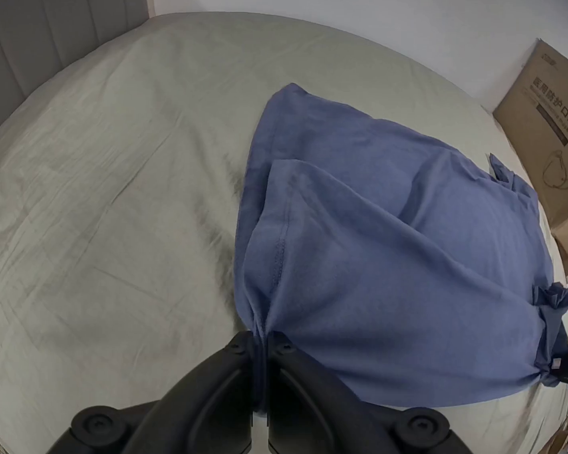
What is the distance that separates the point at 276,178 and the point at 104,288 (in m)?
0.159

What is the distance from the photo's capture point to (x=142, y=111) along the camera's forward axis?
0.223 m

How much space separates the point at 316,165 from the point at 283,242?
0.323 feet

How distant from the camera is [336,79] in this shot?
0.333m

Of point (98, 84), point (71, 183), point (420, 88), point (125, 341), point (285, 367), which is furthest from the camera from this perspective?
point (420, 88)

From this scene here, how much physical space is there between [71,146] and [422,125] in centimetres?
51.9

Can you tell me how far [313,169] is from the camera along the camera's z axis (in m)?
0.177

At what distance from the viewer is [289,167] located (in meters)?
0.178

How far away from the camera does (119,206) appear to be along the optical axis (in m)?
0.163

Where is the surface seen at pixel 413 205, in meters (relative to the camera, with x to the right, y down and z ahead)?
(0.131, -0.023, 0.208)

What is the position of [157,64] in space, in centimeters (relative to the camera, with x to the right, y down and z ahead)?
(-21.1, -29.2, 29.1)

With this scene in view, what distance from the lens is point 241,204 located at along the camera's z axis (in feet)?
0.588

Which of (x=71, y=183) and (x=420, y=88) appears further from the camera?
(x=420, y=88)

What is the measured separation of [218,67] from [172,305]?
0.347 meters

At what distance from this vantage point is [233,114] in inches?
9.36

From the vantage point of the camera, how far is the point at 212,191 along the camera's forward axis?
184 millimetres

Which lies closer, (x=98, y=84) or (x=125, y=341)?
(x=125, y=341)

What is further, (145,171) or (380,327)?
(145,171)

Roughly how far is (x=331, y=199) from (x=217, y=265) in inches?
3.85

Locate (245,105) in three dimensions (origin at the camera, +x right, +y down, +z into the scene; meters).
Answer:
(-0.044, -0.149, 0.249)

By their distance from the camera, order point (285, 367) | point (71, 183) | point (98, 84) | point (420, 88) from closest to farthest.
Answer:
1. point (285, 367)
2. point (71, 183)
3. point (98, 84)
4. point (420, 88)

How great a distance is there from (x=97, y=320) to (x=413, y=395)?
0.242 meters

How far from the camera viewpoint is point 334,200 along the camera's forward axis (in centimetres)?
17.0
